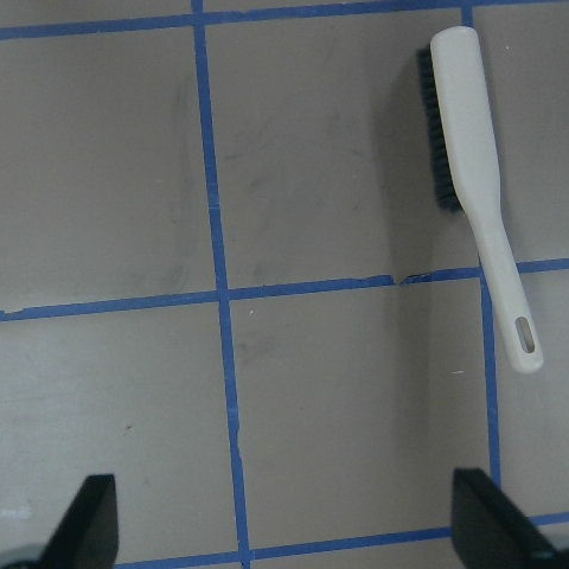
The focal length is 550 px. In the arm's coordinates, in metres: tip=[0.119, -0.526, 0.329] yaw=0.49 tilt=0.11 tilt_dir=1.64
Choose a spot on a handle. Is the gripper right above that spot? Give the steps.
Handle: at (513, 323)
Going straight down, the gripper lands at: (240, 351)
Offset right in the picture ≈ 0.206 m
Offset up in the picture ≈ 0.027 m
Picture right, in the arm's axes = (cos(yaw), sin(yaw)) = (cos(0.49), sin(0.49)) = (0.882, 0.471)
Picture up, in the arm's axes = (-sin(yaw), cos(yaw)) = (-0.471, 0.882)
Move = offset right * picture right + offset up * picture up = 0.206 * (0.882, 0.471) + 0.027 * (-0.471, 0.882) = (0.169, 0.121) m
Target = tip + move = (0.119, -0.526) + (0.169, 0.121) = (0.288, -0.405) m
Length of the move = sqrt(0.169^2 + 0.121^2) = 0.208 m
Lined up (within 0.02 m)? 0.208 >= 0.02, so no
